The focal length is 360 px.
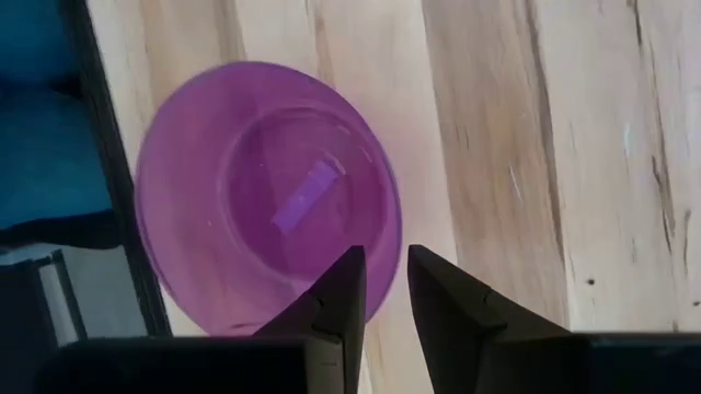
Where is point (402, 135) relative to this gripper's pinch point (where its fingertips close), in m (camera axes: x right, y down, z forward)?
(0.011, -0.049, 0.057)

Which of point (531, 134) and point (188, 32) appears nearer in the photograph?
point (531, 134)

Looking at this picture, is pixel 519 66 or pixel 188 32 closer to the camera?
pixel 519 66

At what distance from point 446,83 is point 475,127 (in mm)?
23

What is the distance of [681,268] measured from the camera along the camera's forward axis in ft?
0.47

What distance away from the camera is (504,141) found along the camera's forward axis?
0.503ft

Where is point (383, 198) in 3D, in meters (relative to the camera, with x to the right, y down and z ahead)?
(0.014, -0.001, 0.174)

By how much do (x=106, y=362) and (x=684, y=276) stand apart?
0.19 metres

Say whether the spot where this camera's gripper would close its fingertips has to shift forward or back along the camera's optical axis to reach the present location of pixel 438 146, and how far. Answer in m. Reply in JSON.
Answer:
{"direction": "forward", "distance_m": 0.053}

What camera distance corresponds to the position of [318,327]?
0.06 meters

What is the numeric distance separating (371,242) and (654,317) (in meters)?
0.12

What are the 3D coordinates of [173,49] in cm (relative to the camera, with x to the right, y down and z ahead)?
(-10.0, -8.4, 19.5)

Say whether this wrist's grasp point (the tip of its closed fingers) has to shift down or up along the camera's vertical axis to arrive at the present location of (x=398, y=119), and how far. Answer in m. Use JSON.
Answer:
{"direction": "up", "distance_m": 0.056}

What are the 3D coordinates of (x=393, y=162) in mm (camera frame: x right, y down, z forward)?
(18, -18, 170)

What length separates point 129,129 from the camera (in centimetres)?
21.5

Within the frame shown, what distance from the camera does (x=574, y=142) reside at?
0.477ft

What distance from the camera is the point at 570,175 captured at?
0.15m

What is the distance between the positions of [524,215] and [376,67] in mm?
94

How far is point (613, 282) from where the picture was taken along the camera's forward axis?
5.93 inches

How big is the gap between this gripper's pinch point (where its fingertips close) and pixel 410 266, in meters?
0.01

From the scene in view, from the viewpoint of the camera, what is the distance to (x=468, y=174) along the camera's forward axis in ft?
0.53

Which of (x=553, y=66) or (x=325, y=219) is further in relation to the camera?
(x=325, y=219)

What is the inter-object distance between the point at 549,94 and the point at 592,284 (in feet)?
0.27

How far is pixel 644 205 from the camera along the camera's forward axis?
0.14 metres

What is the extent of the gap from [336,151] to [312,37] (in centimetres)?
5.5
